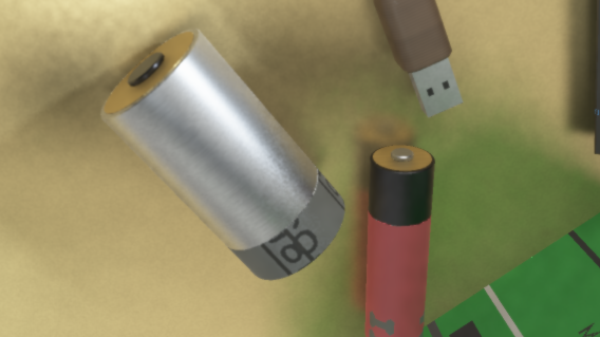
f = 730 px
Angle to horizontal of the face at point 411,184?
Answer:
1 degree.
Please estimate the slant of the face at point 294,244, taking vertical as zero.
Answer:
84 degrees.
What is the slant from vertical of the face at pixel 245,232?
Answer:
69 degrees.
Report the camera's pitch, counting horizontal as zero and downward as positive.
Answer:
62 degrees.
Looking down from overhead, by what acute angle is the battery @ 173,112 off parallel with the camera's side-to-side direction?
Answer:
54 degrees.
